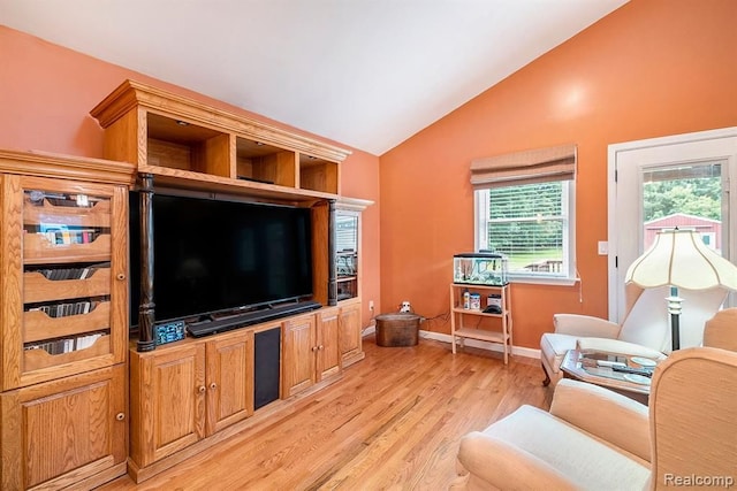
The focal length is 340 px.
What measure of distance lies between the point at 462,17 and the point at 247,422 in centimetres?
343

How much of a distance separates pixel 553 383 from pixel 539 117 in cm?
256

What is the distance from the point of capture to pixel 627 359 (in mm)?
2062

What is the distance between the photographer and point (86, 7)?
1869 millimetres

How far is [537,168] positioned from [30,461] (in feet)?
13.7

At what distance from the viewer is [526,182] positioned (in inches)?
141

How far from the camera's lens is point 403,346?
4012 millimetres

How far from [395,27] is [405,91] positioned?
85 centimetres

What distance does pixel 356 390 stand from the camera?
9.47 ft

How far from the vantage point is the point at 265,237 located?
9.14ft

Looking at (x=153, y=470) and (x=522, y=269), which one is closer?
(x=153, y=470)

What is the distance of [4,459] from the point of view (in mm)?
1520

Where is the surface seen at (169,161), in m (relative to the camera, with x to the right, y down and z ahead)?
(-1.45, -0.61, 2.48)

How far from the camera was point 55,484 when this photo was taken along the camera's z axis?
165cm

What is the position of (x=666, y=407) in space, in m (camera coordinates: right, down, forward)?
(0.65, 0.35, 0.74)

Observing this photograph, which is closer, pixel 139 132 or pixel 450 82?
pixel 139 132

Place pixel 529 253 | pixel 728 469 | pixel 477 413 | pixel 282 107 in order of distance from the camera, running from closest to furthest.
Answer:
1. pixel 728 469
2. pixel 477 413
3. pixel 282 107
4. pixel 529 253

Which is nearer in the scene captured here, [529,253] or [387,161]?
[529,253]

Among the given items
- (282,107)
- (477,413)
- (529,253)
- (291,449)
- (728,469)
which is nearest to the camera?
(728,469)

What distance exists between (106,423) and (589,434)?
2382 millimetres

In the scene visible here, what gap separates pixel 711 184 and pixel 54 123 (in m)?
4.74

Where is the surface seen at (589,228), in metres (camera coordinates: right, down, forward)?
(2.13, -0.17, 3.29)

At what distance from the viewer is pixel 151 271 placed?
1.93m
